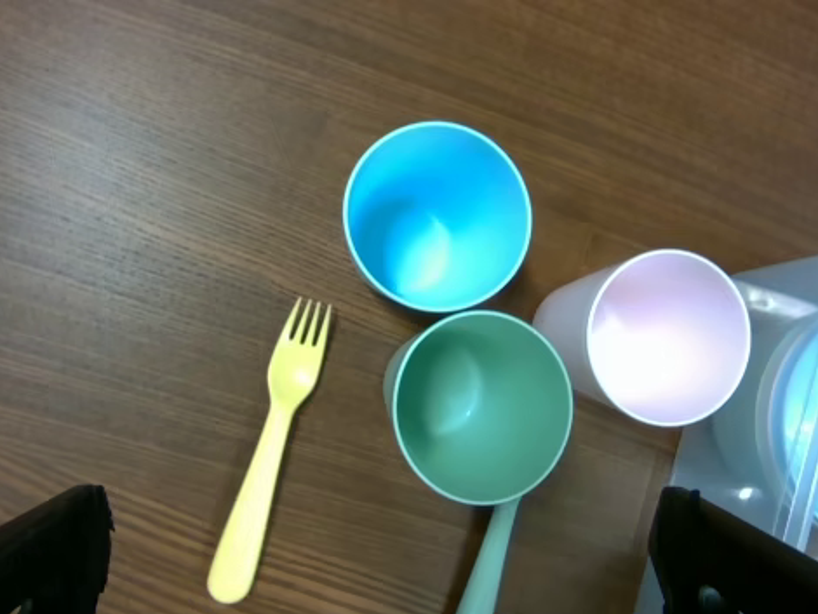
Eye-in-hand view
<question>Drawing a vertical divider line midway between the blue cup at [439, 218] and the fork at [300, 348], which side of it is the blue cup at [439, 218] on, left or right? Return JSON.</question>
<answer>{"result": "right"}</answer>
<question>Starting at the middle of the photo, does the path to the container at [813, 289] head away from or towards the right border? Return JSON.</question>
<answer>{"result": "towards"}</answer>
<question>If you crop this photo a little at a time from the bottom edge, which of the blue cup at [439, 218] or the fork at [300, 348] gets cut off first? Return JSON.</question>
<answer>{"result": "the fork"}</answer>
<question>Once the photo is flipped top to bottom, which side of the frame holds the container at [813, 289], left or right? Return JSON.</question>
<answer>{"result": "right"}</answer>
